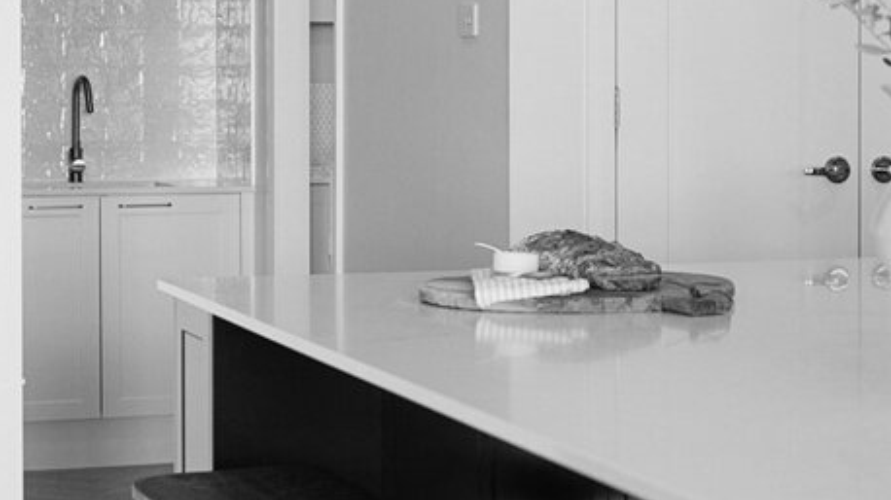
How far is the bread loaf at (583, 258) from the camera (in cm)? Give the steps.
Endpoints: (524, 241), (661, 284)
Actual span ≈ 22.6 cm
Span in pixels = √((661 − 524)² + (284 − 241)²) = 144 px
Focal length ≈ 2340 px
Distance from the camera = focal length × actual span / span in pixels = 2340 × 22.6 / 144 = 367.2 cm
